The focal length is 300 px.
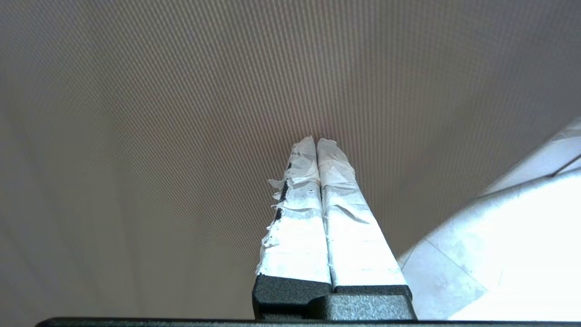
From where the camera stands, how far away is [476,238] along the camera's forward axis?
51.16 inches

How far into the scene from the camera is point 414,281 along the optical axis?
1022mm

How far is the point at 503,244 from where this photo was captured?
1323 mm

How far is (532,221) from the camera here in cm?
148.8

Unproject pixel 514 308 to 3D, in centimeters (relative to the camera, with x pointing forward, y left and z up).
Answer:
(108.5, -82.8, -52.9)

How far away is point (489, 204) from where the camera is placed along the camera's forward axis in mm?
1489

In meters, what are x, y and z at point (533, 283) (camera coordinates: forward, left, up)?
(1.217, -1.004, -0.488)

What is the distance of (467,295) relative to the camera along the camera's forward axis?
1066 mm

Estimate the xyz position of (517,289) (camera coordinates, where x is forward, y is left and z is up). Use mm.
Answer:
(1164, -900, -493)

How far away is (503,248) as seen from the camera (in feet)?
4.297

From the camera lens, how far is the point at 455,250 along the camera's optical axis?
1201 millimetres

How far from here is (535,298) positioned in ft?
3.814
